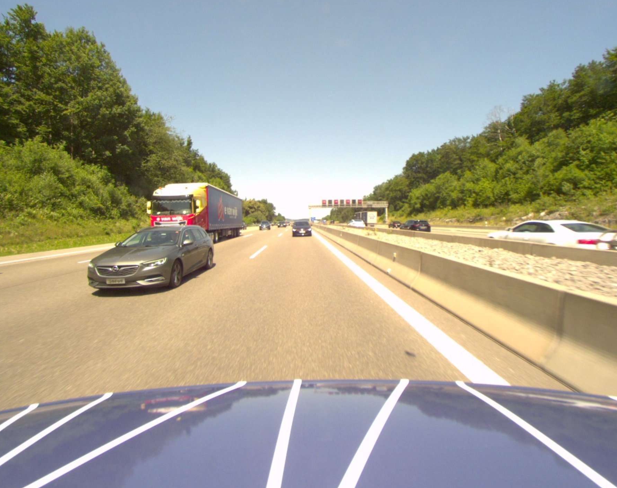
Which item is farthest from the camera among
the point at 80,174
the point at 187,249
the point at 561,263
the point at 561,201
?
the point at 561,201

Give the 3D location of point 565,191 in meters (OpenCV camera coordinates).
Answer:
(30.88, -6.43, 38.98)

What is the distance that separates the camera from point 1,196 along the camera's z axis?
73.9 feet

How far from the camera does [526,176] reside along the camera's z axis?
162 ft

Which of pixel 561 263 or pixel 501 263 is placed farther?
pixel 501 263

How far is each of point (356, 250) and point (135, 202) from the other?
1516 inches

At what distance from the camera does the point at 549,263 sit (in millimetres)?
6445

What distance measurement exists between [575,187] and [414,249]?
4178 cm

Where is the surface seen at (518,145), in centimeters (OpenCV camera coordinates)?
(3630, -1727, 5523)

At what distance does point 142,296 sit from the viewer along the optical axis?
284 inches

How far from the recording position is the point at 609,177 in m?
35.8

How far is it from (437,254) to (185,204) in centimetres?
1583

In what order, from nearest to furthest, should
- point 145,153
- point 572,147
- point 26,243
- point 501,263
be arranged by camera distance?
1. point 501,263
2. point 26,243
3. point 572,147
4. point 145,153

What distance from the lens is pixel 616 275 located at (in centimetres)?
512

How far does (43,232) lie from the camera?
2369 centimetres

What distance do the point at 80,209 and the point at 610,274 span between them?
37.9 metres

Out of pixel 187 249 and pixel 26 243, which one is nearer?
pixel 187 249

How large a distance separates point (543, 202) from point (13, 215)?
181ft

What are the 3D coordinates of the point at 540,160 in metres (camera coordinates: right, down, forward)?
(32.09, -11.68, 44.37)

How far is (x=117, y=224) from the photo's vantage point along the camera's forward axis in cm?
3413

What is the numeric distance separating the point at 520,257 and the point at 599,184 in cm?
4095

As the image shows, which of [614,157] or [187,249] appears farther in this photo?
[614,157]

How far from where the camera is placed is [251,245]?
21.0 m
